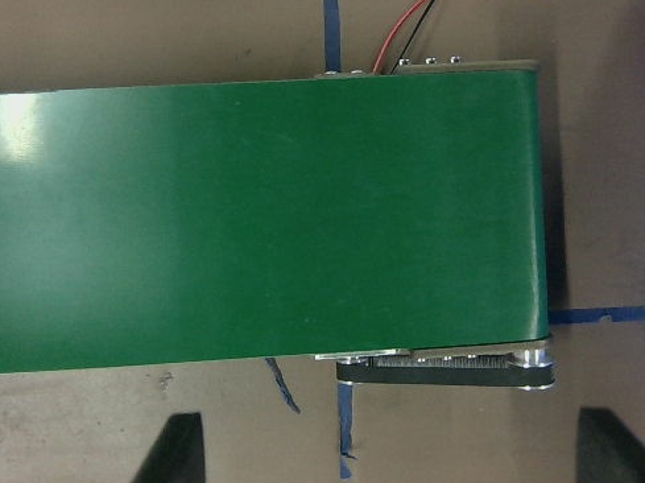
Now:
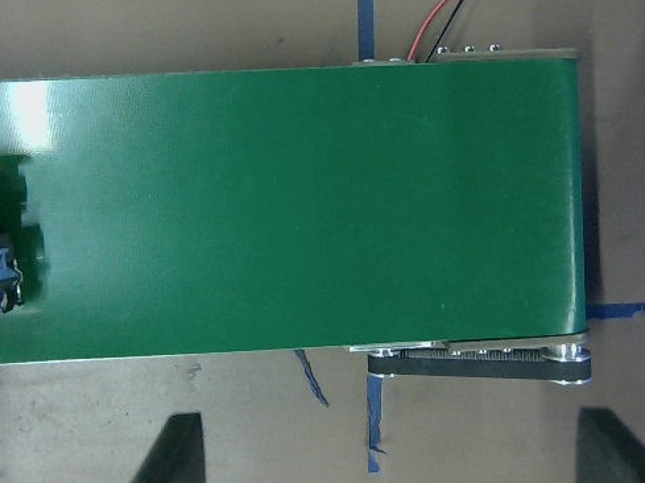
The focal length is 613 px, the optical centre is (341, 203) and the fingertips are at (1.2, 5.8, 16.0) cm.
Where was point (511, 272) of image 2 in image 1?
[475, 279]
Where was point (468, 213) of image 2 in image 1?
[434, 221]
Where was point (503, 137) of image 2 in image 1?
[465, 147]
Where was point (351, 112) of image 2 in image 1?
[315, 124]
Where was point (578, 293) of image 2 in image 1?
[541, 299]
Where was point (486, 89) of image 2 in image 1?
[446, 100]
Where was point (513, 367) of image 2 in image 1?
[478, 373]
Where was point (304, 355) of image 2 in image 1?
[275, 364]
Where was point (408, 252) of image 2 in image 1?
[375, 261]
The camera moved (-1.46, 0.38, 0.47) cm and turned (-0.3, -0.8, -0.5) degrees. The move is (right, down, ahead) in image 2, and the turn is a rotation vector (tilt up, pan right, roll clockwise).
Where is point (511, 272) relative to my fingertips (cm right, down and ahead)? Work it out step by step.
In image 1: (475, 279)
Lens distortion: small
Corrected for the turn = (475, 279) rotated by (0.3, 0.8, 0.5) degrees = (483, 277)
Shift in x = 483 - 511 = -28 px
Pixels from centre = 483 - 341 = 142 px
Depth = (focal length · move right - pixels from centre · move ahead) / shift = (613 · (-1.46) - 142 · 0.47) / (-28) = (-894.98 - 66.74) / (-28) = -961.72 / (-28) = 34.3 cm
Right of the camera = (x - centre x) · depth / focal length = (511 - 341) · 34.3 / 613 = 9.5 cm
Down from the camera = (y - centre y) · depth / focal length = (272 - 203) · 34.3 / 613 = 3.9 cm
From the fingertips = (right, down, depth) - fingertips = (9.5, 3.9, 34.3) - (1.2, 5.8, 16.0) = (8.3, -1.9, 18.3) cm
Between the fingers? no
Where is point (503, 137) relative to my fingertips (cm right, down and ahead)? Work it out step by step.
In image 1: (465, 147)
Lens distortion: small
Corrected for the turn = (465, 147) rotated by (0.3, 0.8, 0.5) degrees = (474, 145)
Shift in x = 474 - 503 = -29 px
Pixels from centre = 474 - 341 = 133 px
Depth = (focal length · move right - pixels from centre · move ahead) / shift = (613 · (-1.46) - 133 · 0.47) / (-29) = (-894.98 - 62.51) / (-29) = -957.49 / (-29) = 33.0 cm
Right of the camera = (x - centre x) · depth / focal length = (503 - 341) · 33.0 / 613 = 8.7 cm
Down from the camera = (y - centre y) · depth / focal length = (137 - 203) · 33.0 / 613 = -3.6 cm
From the fingertips = (right, down, depth) - fingertips = (8.7, -3.6, 33.0) - (1.2, 5.8, 16.0) = (7.5, -9.4, 17.0) cm
Between the fingers? no
